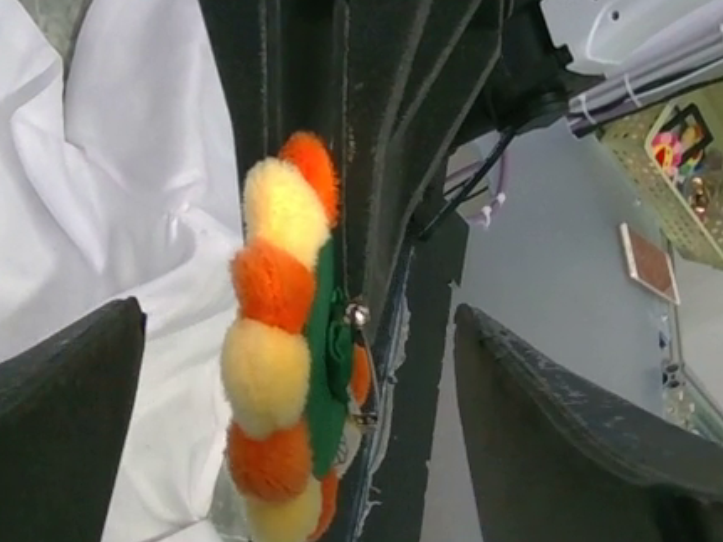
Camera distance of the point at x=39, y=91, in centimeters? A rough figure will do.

~32 cm

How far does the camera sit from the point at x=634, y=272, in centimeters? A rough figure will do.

~87 cm

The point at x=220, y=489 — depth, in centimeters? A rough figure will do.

~35 cm

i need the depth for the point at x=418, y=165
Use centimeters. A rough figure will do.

~15 cm

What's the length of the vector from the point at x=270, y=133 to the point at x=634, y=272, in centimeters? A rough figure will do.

~83 cm

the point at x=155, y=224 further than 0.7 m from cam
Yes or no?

No

